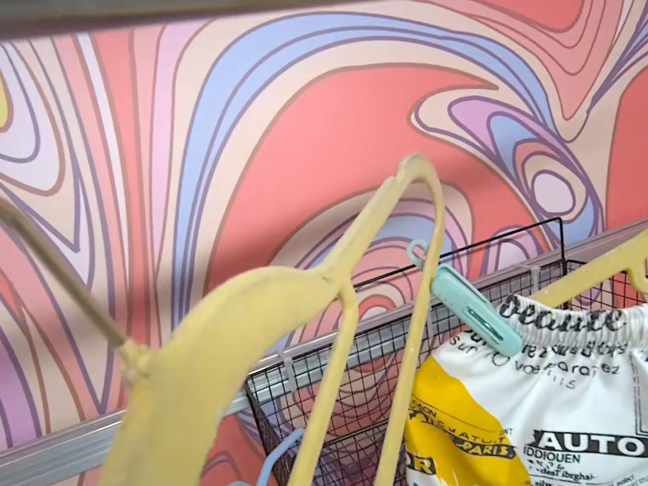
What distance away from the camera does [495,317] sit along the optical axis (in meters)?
0.281

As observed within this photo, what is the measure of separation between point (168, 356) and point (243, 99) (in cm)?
40.5

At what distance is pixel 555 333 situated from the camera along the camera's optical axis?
276 millimetres

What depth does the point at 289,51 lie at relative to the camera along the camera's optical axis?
479mm

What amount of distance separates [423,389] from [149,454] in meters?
0.239

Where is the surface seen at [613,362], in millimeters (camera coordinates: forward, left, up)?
(265, -158, -62)

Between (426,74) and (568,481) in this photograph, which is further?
(426,74)

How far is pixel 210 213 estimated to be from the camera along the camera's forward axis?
18.07 inches

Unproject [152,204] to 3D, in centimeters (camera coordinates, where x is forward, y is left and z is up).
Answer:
(44.1, 15.1, 2.9)

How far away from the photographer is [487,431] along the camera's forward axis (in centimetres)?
28.1

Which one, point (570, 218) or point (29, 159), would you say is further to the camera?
point (570, 218)

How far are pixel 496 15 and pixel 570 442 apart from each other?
0.431m

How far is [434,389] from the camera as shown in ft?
0.960

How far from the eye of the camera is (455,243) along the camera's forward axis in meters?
0.548

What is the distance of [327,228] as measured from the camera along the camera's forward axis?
0.497m

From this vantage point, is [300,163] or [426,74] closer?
[300,163]

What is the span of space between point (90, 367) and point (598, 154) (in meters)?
0.593
